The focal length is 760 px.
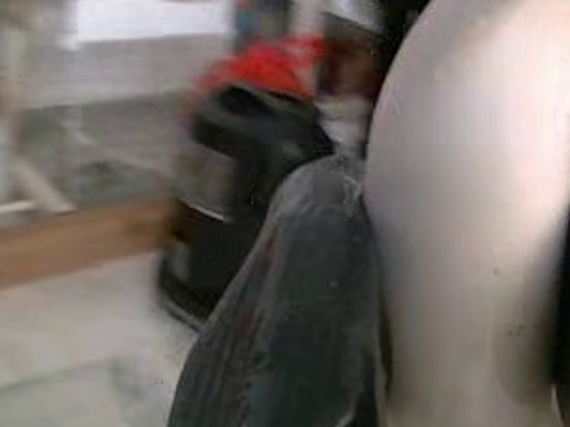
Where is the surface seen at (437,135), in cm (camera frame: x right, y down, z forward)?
(1.4, -0.7, 6.9)

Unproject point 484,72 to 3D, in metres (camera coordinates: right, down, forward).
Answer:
(0.018, -0.013, 0.065)

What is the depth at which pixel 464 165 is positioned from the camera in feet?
0.23

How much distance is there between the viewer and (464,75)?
0.216ft

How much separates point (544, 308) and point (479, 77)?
2.5 centimetres

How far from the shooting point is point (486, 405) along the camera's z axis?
0.08 metres

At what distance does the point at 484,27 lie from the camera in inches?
2.50

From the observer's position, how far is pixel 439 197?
0.07 m

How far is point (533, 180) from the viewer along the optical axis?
7.0 centimetres

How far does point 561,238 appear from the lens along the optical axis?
74 millimetres

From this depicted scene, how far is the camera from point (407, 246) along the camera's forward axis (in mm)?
76

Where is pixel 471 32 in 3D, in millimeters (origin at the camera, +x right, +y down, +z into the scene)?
(16, -16, 64)

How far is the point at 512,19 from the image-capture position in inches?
2.48
